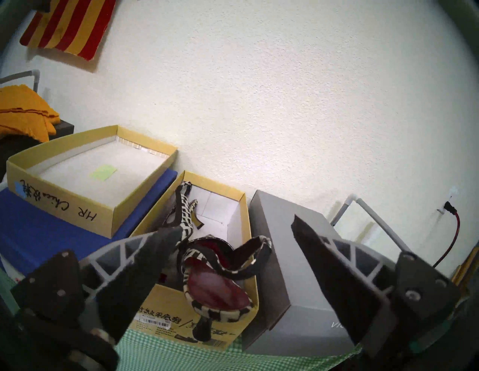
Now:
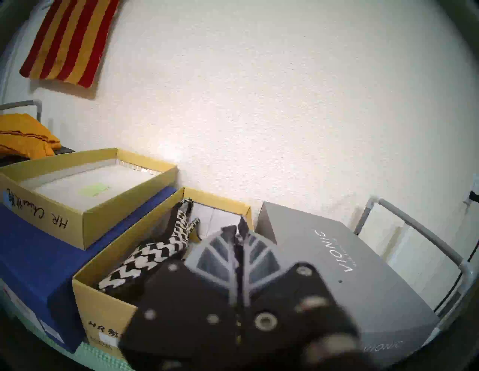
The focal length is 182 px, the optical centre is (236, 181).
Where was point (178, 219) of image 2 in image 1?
[183, 204]
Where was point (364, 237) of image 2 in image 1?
[339, 227]
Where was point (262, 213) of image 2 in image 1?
[255, 200]
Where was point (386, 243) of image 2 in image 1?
[358, 233]
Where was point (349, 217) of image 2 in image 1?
[329, 209]
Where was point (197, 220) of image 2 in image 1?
[195, 202]
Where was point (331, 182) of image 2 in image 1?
[317, 177]
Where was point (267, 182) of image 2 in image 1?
[261, 171]
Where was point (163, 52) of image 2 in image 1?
[172, 31]
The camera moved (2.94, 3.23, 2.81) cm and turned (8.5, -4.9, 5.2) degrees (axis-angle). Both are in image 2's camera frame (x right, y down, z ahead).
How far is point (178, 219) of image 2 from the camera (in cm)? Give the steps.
Match in image 1: (183, 204)
Lens distortion: small
Corrected for the turn = (183, 204) rotated by (-8.5, 4.9, -5.2) degrees = (202, 235)
Disparity in x = 202 - 178 = 24 px
Pixels from centre = 202 - 236 = -34 px
Depth = (focal length * move right - pixels from centre * move ahead) / disparity = (182 * 2.94 - (-34) * 2.81) / 24 = (535.08 - (-95.54)) / 24 = 630.62 / 24 = 26.3 cm
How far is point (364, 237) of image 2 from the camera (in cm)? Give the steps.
Match in image 1: (339, 227)
Lens distortion: too large to triangulate
Depth ~ 43.8 cm
